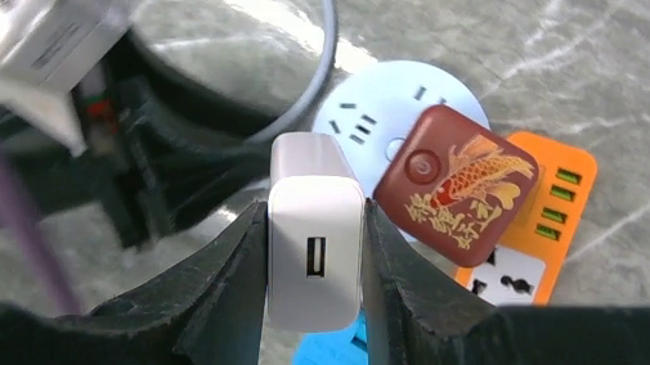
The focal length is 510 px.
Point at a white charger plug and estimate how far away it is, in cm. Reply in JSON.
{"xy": [315, 194], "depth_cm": 13.5}
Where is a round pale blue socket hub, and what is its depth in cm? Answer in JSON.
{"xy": [372, 109], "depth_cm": 28.0}
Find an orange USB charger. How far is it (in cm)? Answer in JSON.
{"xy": [519, 274], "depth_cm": 26.5}
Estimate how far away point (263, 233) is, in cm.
13.1
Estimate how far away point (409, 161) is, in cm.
21.7
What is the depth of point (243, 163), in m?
0.27
